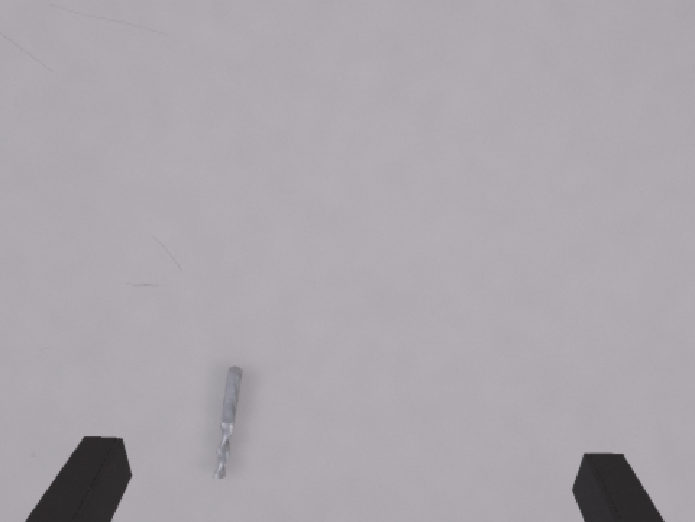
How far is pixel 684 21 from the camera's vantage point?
0.17 meters

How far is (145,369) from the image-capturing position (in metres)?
0.24

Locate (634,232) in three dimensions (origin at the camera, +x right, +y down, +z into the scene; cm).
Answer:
(10.4, -1.0, 18.9)

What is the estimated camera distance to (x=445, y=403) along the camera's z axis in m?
0.22

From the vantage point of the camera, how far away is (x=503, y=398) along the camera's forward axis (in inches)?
8.61

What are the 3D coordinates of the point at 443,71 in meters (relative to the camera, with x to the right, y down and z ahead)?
(0.034, -0.066, 0.183)

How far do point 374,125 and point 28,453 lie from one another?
0.24 meters

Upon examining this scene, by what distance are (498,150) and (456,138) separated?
15 millimetres

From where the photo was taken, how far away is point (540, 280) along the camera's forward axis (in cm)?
20.0

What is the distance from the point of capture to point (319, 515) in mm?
255

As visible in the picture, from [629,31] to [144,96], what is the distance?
0.567ft

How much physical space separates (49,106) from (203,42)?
0.231 feet

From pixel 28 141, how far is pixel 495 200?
0.19 meters

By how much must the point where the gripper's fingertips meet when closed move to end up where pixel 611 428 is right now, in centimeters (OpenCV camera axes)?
(10.7, 2.5, 10.2)

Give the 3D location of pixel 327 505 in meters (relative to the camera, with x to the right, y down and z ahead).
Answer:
(-0.009, 0.116, 0.252)

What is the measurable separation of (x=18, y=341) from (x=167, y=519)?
4.56 inches

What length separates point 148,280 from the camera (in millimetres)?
229

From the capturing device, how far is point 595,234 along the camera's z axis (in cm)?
19.1

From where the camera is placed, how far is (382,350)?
0.22 m
